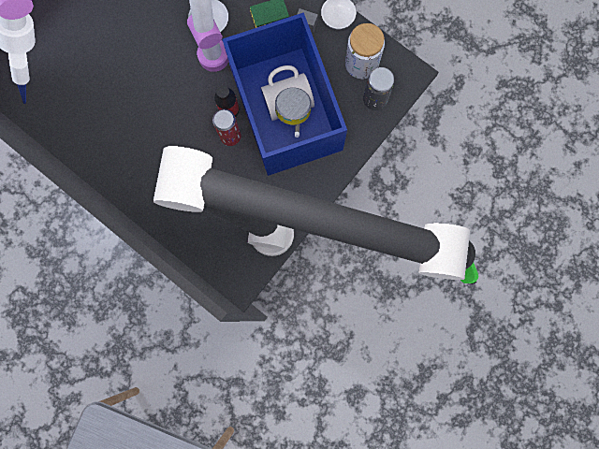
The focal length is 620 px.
How far does the camera sit from the bottle at pixel (226, 100)?
A. 1002 centimetres
B. 279 centimetres
C. 147 centimetres
D. 529 centimetres
Answer:
C. 147 centimetres
Please report the distance between the lens and the sponge at pixel (269, 12).
A. 291 centimetres
B. 159 centimetres
C. 86 centimetres
Answer:
B. 159 centimetres
Please tell me the depth of the can at pixel (293, 106) as seen from the camera.
A. 800 centimetres
B. 144 centimetres
C. 451 centimetres
D. 255 centimetres
Answer:
B. 144 centimetres
